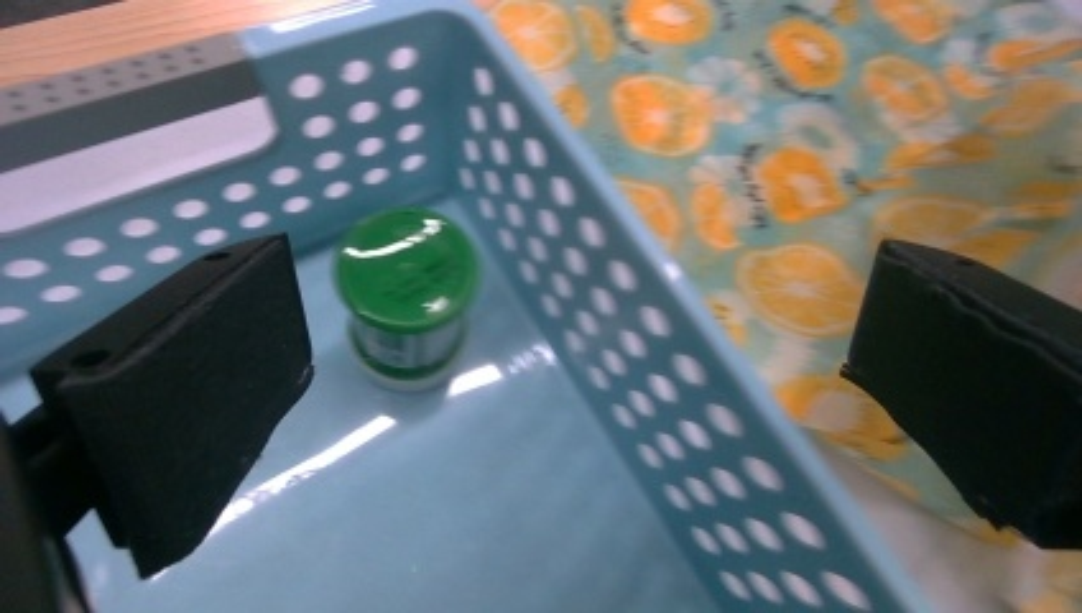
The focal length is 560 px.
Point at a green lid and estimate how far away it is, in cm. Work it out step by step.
Location: (407, 297)
Edges: (338, 270), (475, 270)
Size in pixels = 475 - 338 = 137 px
Real size ~ 3.7 cm
Depth = focal length * real size / size in pixels = 560 * 3.7 / 137 = 15.1 cm
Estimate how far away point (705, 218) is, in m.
0.242
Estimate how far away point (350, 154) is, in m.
0.189
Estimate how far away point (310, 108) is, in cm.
16.6
